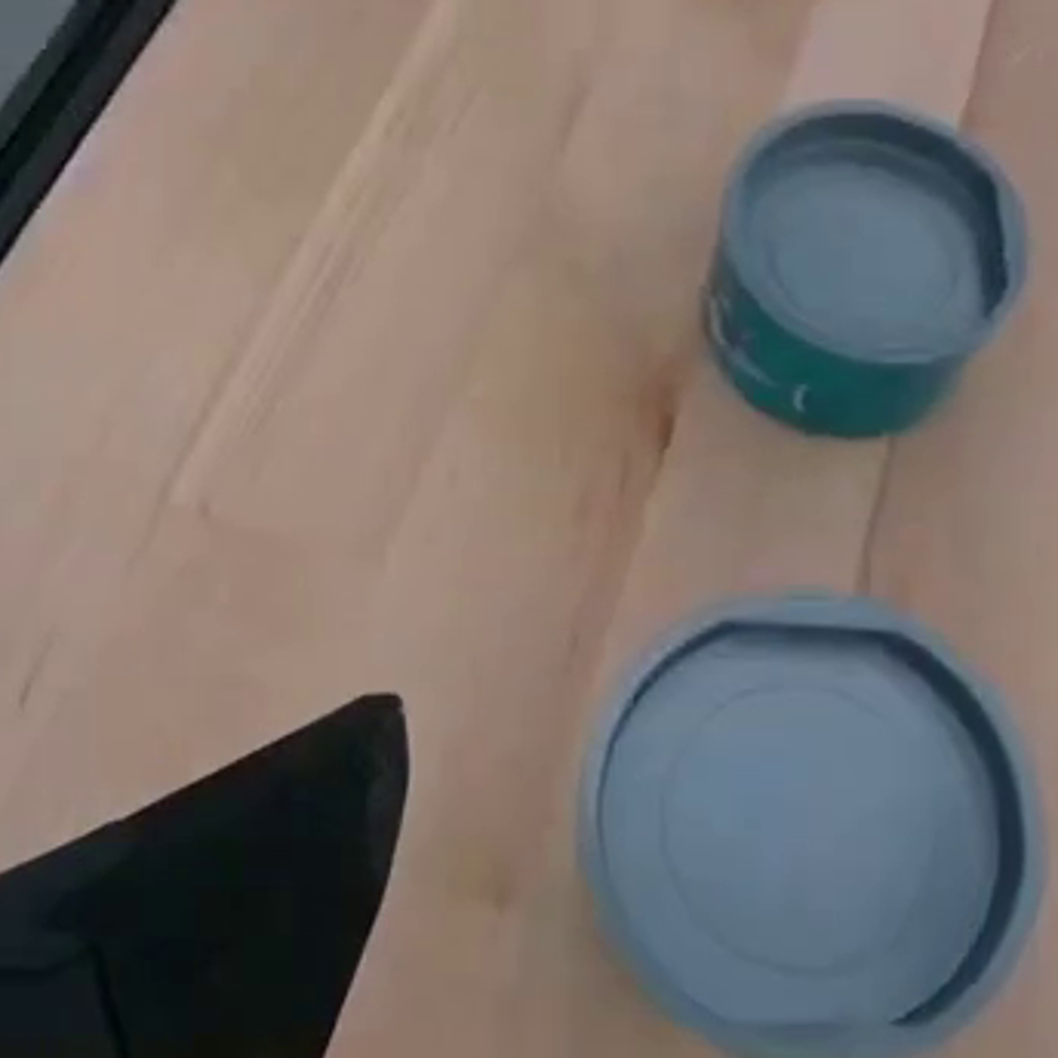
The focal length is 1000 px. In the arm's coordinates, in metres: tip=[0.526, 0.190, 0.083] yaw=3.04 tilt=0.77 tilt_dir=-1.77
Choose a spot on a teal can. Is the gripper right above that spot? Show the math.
Teal can: pixel (865, 278)
Going straight down, the gripper lands at: (727, 788)
Offset right in the picture: about 0.033 m
Offset up in the picture: about 0.108 m
Picture right, in the arm's axes = (cos(yaw), sin(yaw)) = (cos(3.04), sin(3.04)) = (-0.995, 0.101)
Picture up, in the arm's axes = (-sin(yaw), cos(yaw)) = (-0.101, -0.995)
Move = offset right * picture right + offset up * picture up = 0.033 * (-0.995, 0.101) + 0.108 * (-0.101, -0.995) = (-0.044, -0.104) m
New position = tip + move = (0.526, 0.190) + (-0.044, -0.104) = (0.482, 0.086) m
Length of the move = sqrt((-0.044)^2 + (-0.104)^2) = 0.113 m
Lined up (within 0.02 m)? 0.113 >= 0.02, so no
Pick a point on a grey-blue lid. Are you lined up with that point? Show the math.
Grey-blue lid: pixel (813, 819)
Going straight down, the gripper lands at: (727, 788)
Offset right in the picture: about 0.012 m
Offset up in the picture: about -0.004 m
Picture right, in the arm's axes = (cos(yaw), sin(yaw)) = (cos(3.04), sin(3.04)) = (-0.995, 0.101)
Picture up, in the arm's axes = (-sin(yaw), cos(yaw)) = (-0.101, -0.995)
Move = offset right * picture right + offset up * picture up = 0.012 * (-0.995, 0.101) + (-0.004) * (-0.101, -0.995) = (-0.012, 0.005) m
New position = tip + move = (0.526, 0.190) + (-0.012, 0.005) = (0.514, 0.195) m
Length of the move = sqrt((-0.012)^2 + 0.005^2) = 0.013 m
Lined up (within 0.02 m)? 0.013 < 0.02, so yes
